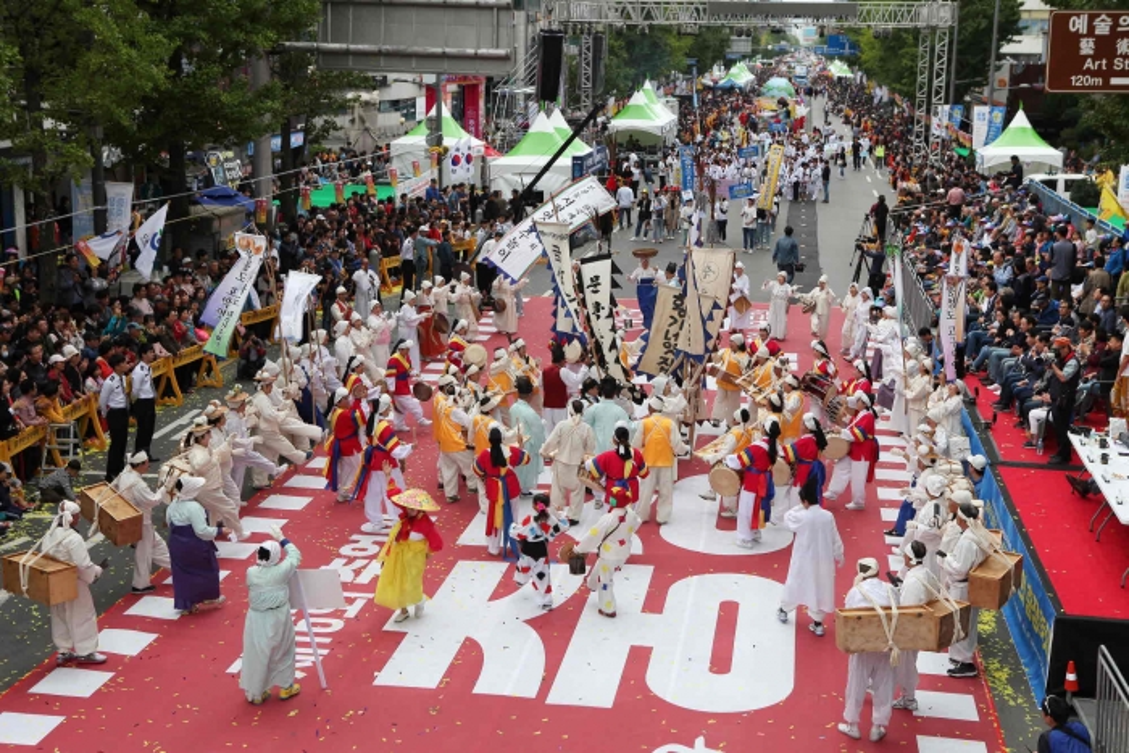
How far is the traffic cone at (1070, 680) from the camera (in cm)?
1047.7
